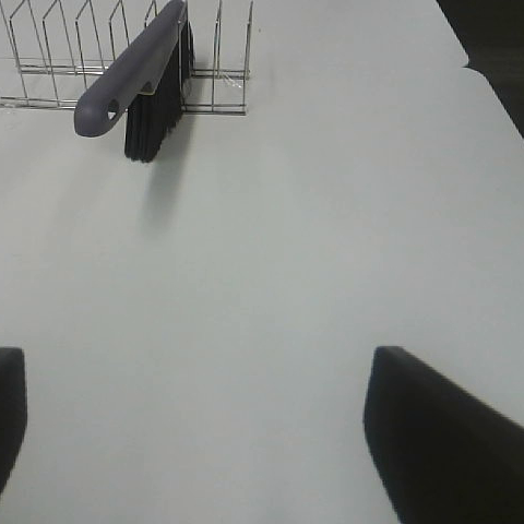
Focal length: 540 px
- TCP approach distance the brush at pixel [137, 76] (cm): 39.1
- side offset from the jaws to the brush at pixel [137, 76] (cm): left: 4.3
